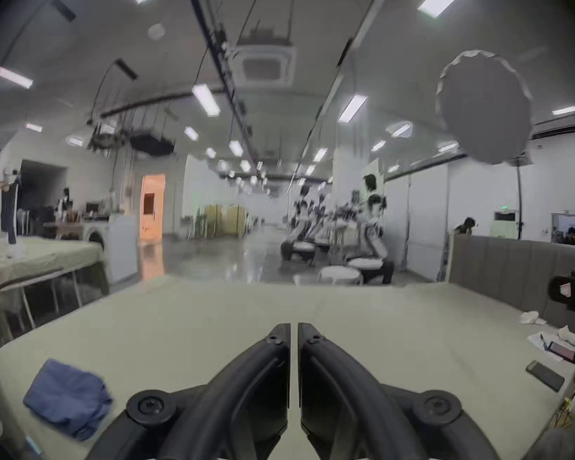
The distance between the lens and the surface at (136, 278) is 221 cm.
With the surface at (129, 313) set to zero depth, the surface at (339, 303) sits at 33 cm.
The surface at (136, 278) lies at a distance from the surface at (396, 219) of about 450 cm.
